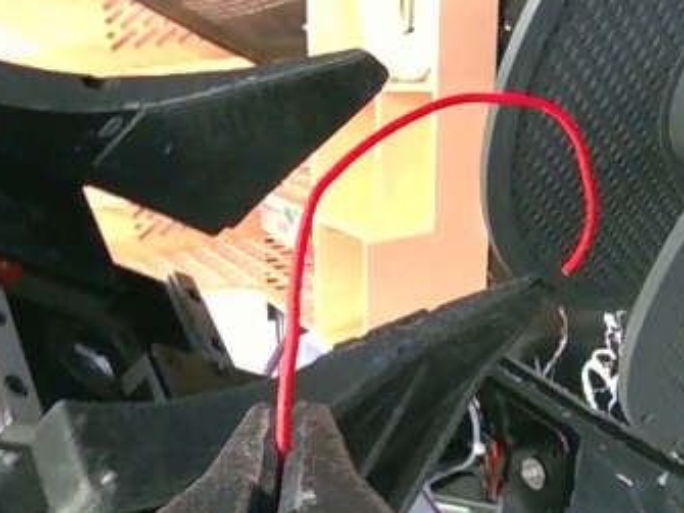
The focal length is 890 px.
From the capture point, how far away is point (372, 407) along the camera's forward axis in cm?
20.1

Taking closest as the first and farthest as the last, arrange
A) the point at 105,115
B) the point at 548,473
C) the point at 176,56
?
the point at 105,115 → the point at 548,473 → the point at 176,56

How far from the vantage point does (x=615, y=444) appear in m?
0.479

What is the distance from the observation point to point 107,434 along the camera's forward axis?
0.514ft

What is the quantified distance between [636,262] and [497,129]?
99 millimetres

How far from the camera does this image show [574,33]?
0.212m

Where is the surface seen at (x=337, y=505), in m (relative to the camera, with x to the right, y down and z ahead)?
(0.000, 0.027, 0.094)

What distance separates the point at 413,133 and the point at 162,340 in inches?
12.19

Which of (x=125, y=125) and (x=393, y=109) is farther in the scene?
(x=393, y=109)

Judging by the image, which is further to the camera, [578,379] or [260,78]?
[578,379]

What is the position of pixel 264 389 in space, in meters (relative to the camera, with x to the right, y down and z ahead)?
(-0.016, 0.028, 0.185)

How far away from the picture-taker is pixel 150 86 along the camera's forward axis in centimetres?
24.4

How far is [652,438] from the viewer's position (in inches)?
9.10

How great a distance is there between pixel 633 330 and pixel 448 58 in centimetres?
34.0

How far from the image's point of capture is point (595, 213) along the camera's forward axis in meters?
0.259

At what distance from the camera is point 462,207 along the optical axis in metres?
0.537

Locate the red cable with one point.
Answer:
[288, 375]

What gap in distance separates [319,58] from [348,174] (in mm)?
295
